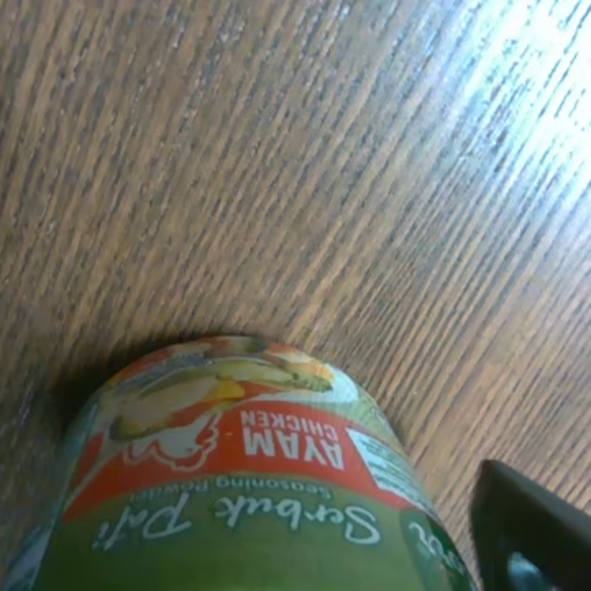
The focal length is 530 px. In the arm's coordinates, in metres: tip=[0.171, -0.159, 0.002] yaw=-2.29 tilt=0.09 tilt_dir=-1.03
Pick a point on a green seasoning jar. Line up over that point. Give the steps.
Green seasoning jar: pixel (248, 476)
Where the gripper would land: (224, 440)
Error right in the picture ≈ 0.002 m
Error up in the picture ≈ 0.026 m, after correcting for the viewing angle (in raw pixels, the point is below the landing spot)
Picture right, in the arm's axes = (cos(yaw), sin(yaw)) = (cos(-2.29), sin(-2.29)) = (-0.659, -0.752)
Picture up, in the arm's axes = (-sin(yaw), cos(yaw)) = (0.752, -0.659)
Move = error right × picture right + error up × picture up = 0.002 × (-0.659, -0.752) + 0.026 × (0.752, -0.659) = (0.018, -0.019) m
Goal = tip + move = (0.171, -0.159) + (0.018, -0.019) = (0.189, -0.178) m
Length of the move = √(0.018² + (-0.019)²) = 0.026 m
Lined up before the move (within 0.02 m)? 0.026 ≥ 0.02, so no
